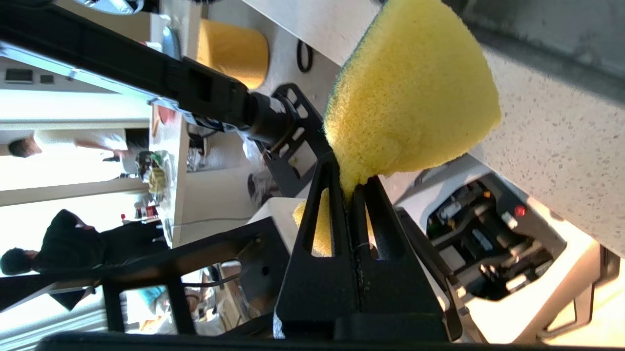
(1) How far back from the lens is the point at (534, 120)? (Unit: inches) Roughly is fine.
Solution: It's 11 inches away.
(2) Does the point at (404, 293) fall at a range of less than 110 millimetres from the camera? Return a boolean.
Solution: true
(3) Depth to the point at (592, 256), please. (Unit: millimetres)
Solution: Looks like 765 millimetres.
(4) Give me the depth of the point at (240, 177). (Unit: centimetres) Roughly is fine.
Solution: It's about 226 centimetres away.
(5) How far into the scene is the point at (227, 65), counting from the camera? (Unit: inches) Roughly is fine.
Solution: About 85 inches from the camera.
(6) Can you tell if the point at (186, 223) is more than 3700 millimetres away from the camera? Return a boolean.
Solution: false
